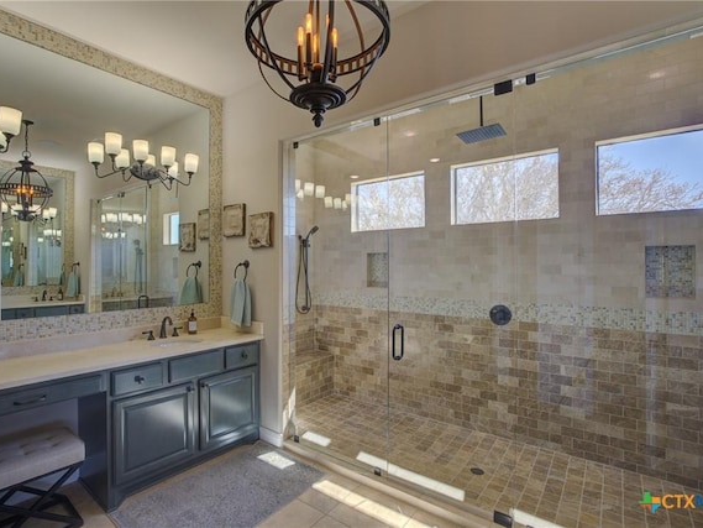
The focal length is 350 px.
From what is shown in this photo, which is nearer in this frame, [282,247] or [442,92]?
[442,92]

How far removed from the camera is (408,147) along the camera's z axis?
11.4 ft

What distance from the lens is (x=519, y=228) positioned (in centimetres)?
300

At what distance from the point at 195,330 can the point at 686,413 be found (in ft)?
11.7

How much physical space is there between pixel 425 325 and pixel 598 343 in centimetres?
139

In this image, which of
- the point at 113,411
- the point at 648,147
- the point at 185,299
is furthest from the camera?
the point at 185,299

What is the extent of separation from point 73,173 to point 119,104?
65 cm

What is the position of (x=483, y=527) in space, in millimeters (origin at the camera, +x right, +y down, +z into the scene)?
(737, 1468, 1983)

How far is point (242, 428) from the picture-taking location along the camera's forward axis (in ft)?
9.28

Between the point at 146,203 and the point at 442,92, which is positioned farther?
the point at 146,203

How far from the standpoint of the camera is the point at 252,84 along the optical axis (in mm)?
3134

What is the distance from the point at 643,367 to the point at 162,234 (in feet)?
12.5

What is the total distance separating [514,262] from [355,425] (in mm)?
2004

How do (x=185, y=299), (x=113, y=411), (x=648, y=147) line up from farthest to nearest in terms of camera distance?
(x=185, y=299), (x=648, y=147), (x=113, y=411)

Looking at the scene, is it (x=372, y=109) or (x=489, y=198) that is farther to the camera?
(x=489, y=198)

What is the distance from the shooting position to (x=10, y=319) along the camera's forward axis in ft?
7.26

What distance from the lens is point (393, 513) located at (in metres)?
2.12

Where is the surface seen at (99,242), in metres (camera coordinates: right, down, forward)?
(-1.88, -0.16, 2.64)

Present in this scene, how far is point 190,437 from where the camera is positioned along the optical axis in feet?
8.14

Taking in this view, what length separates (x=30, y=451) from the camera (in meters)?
1.93

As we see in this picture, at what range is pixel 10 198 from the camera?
7.32ft

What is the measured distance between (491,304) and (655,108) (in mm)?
1787

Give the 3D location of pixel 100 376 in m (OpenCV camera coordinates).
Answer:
(-1.48, 0.66, 2.08)
